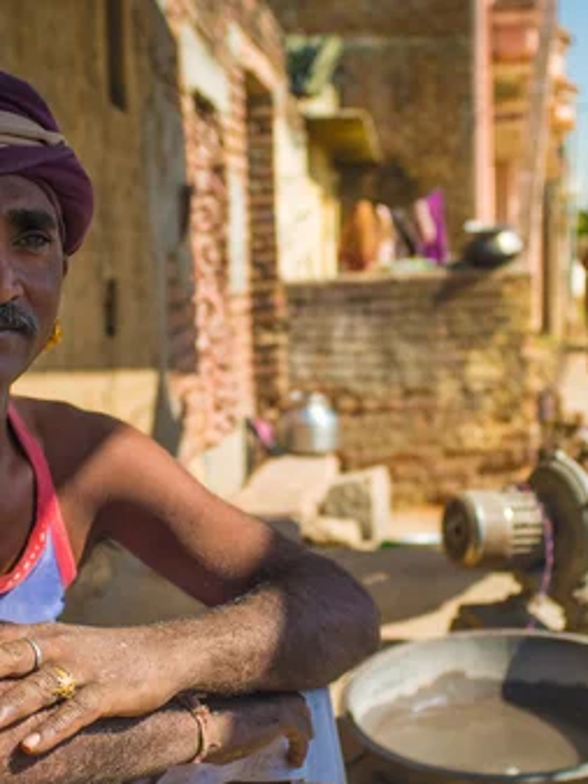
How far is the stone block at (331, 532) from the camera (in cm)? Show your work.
Edge pixels: (300, 534), (369, 542)
Actual size ≈ 38.2 cm
Size in the image = √((369 - 300)² + (542 - 534)²) = 69 px
Focal length ≈ 1110 px
Distance from the camera = focal length · actual size / size in the image = 1110 · 38.2 / 69 = 614.5 cm
